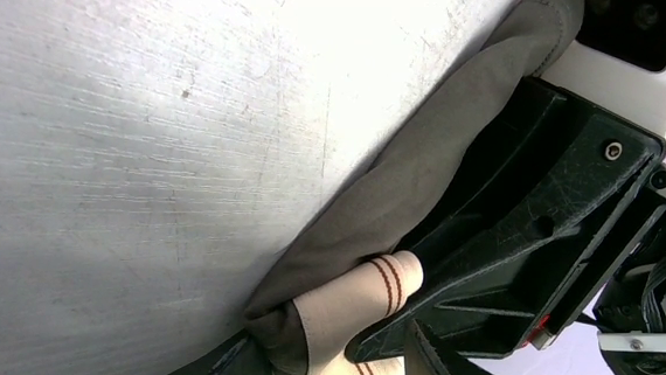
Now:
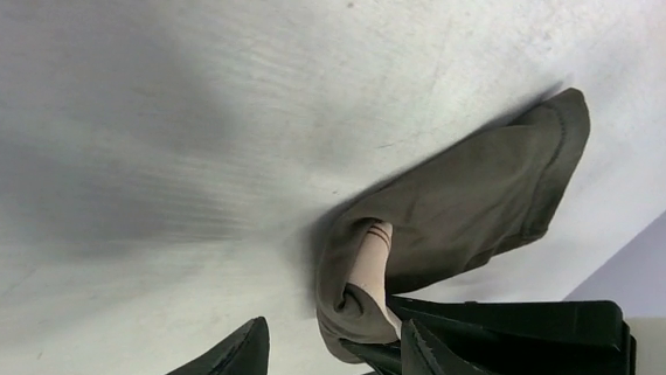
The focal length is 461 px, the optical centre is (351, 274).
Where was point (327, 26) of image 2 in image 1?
[157, 130]
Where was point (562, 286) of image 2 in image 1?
hidden
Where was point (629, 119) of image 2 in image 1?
hidden
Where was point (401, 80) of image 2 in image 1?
[284, 171]
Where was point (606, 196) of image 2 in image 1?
hidden
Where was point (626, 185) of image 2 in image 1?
hidden
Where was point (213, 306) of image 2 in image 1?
out of view
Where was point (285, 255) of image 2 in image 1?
out of view
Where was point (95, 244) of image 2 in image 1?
out of view
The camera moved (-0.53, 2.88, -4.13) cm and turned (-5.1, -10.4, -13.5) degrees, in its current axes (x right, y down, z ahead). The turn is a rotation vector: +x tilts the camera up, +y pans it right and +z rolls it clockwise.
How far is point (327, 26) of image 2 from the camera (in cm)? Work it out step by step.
Same point in image 1: (157, 130)
Lens distortion: small
Corrected for the turn = (157, 130) rotated by (5.1, 10.4, 13.5) degrees = (286, 61)
Disparity in x = 286 − 327 = -41 px
Pixels from centre = 286 − 351 = -65 px
Depth = (focal length × move right − pixels from centre × move ahead) / disparity = (461 × (-0.53) − (-65) × (-4.13)) / (-41) = (-244.33 − 268.45) / (-41) = -512.78 / (-41) = 12.5 cm
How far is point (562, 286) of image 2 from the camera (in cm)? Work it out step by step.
Same point in image 1: hidden, so can't triangulate
Depth by eye ≈ 64.7 cm
